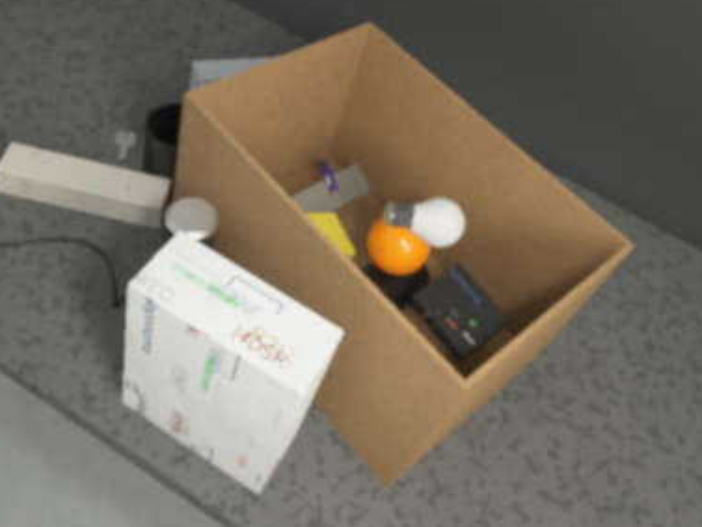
Prompt: Looking at this photo, what's the depth of the spot at (356, 362)? Give it in metres. Leave out the unit.
Response: 0.702

Prompt: Compared with the spot at (527, 125), is the bulb at pixel (427, 220) farther from the camera?
Response: No

Prompt: What depth would a depth sensor at the camera report for the box at pixel (222, 358)? Give it in metres. Leave out the unit.
Response: 0.589

